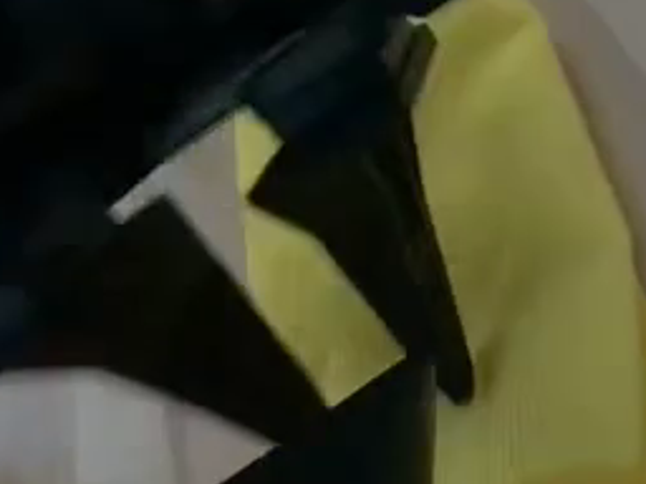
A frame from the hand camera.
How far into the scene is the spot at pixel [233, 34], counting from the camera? 16.0 cm
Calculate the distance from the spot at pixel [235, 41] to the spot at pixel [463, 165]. 8.7 cm
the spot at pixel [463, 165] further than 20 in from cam no
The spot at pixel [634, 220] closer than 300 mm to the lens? yes
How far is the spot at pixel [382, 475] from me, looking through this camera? 7.8 cm
